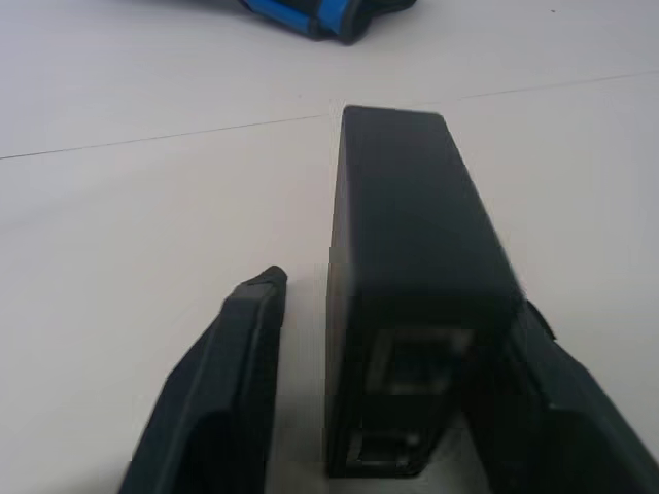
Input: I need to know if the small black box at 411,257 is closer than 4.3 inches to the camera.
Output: yes
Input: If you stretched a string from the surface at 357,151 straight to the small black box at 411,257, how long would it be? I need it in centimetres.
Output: 2.6 centimetres
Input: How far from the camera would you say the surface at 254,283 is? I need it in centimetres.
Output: 10.4 centimetres
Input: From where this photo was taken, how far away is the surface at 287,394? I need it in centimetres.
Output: 8.7 centimetres
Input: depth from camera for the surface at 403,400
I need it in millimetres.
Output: 65 millimetres
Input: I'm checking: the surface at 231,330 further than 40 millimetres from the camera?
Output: yes
